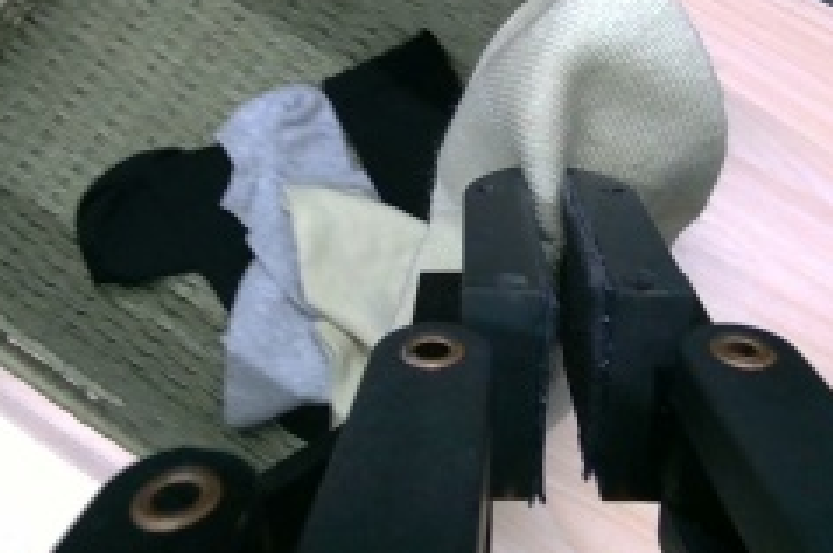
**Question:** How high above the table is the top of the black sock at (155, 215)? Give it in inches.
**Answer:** 0.9 inches

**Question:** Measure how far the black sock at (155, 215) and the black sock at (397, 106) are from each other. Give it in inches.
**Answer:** 5.8 inches

